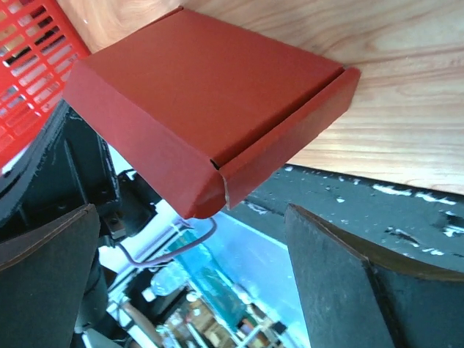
(1) depth from camera for the box @ <200, 94>
(Unit: inches) Roughly is fine. Number only.
Solution: 6
